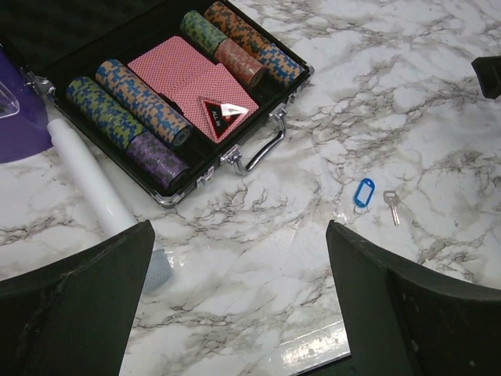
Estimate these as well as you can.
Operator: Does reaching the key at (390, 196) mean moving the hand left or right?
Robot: right
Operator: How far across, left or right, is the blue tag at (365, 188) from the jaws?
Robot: right by 0.169 metres
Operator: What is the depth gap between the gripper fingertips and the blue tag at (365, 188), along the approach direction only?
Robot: 0.204 metres
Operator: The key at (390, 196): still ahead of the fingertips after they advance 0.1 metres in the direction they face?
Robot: yes
